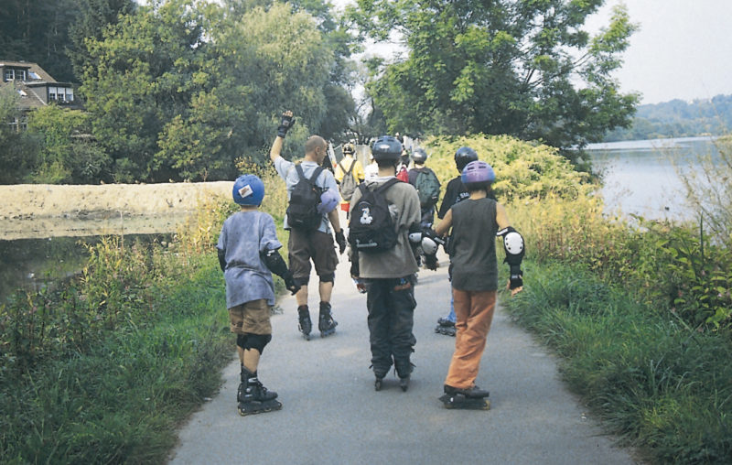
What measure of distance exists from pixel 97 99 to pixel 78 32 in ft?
22.0

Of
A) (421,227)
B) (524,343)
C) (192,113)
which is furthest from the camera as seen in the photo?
(192,113)

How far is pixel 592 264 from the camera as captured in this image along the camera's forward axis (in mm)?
9375

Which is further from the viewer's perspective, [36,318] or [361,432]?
[36,318]

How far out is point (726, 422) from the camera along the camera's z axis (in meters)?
4.14

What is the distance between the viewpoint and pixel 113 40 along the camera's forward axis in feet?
147

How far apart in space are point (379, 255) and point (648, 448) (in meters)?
2.54

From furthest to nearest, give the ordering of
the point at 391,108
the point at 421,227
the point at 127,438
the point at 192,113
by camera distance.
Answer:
the point at 192,113, the point at 391,108, the point at 421,227, the point at 127,438

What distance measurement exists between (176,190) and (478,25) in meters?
15.9

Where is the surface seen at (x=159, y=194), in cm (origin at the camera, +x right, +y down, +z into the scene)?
(-958, -176, 3338)

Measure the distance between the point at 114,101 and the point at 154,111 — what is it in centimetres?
237

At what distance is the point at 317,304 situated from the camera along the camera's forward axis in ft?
31.2

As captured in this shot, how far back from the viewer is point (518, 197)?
1568cm

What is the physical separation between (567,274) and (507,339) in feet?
5.89

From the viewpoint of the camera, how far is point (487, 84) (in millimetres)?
31844

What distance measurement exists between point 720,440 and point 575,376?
1739mm

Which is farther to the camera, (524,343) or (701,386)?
(524,343)

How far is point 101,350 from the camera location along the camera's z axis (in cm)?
657

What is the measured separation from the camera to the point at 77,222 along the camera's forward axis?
30.5 meters

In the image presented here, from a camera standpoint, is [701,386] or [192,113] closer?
[701,386]

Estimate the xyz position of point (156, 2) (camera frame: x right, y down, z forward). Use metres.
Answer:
(-13.61, -14.91, 46.56)

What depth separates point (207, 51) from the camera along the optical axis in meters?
46.2

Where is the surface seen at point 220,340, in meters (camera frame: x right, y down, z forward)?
(-1.46, 1.09, 7.19)
